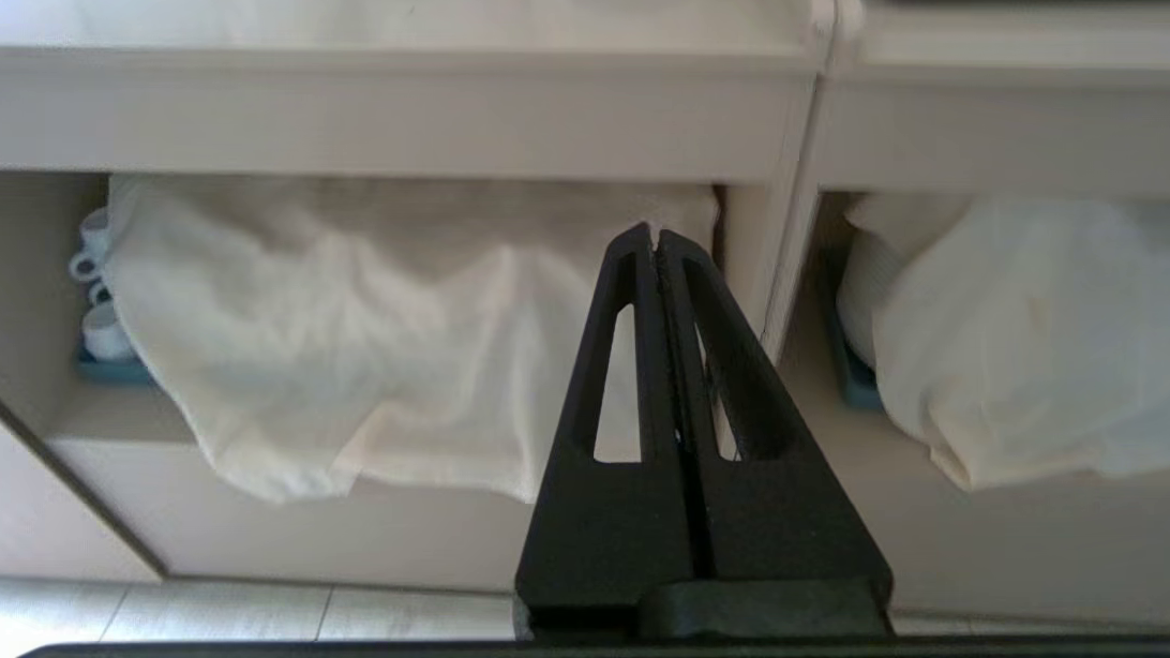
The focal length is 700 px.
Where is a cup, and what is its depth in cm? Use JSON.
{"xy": [109, 348], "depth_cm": 84.6}
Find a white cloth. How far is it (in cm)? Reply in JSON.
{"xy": [353, 311], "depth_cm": 76.6}
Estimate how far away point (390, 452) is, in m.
0.792
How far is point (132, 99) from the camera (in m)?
0.492
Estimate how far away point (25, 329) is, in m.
0.795
